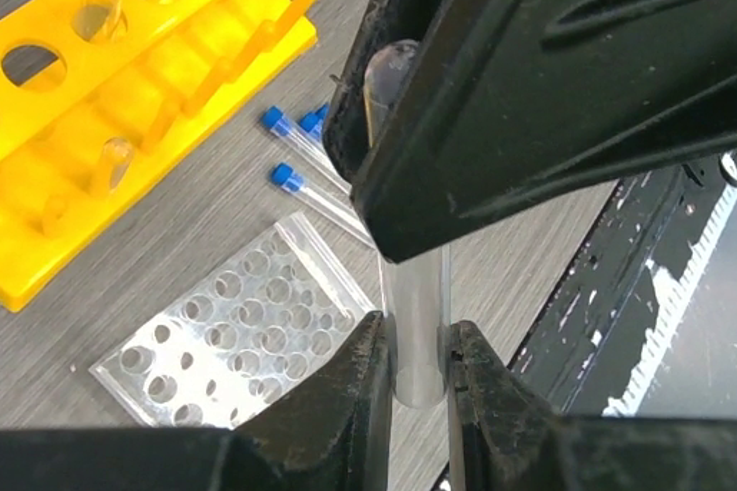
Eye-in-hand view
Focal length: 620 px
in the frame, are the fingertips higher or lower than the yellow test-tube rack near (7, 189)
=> Lower.
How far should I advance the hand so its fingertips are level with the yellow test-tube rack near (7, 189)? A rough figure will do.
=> Approx. 13 centimeters.
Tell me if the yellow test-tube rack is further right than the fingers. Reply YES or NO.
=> NO.
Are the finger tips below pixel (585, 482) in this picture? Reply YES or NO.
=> NO.
